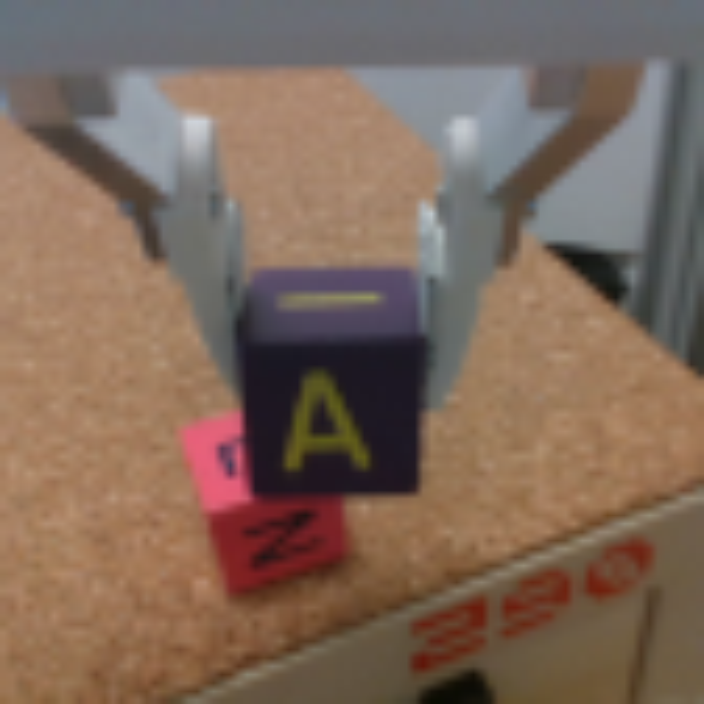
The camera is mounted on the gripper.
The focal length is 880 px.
Looking at the pink block located at 264,515 and the spot at pixel 12,440, what sits nearer the lens is the pink block located at 264,515.
The Euclidean distance from the spot at pixel 565,431 to the pink block located at 264,515 measures 4.2 in.
The distance from the camera to the spot at pixel 138,599 comes out to 9.4 in.
The range from the camera to the spot at pixel 121,515 is 10.3 in.
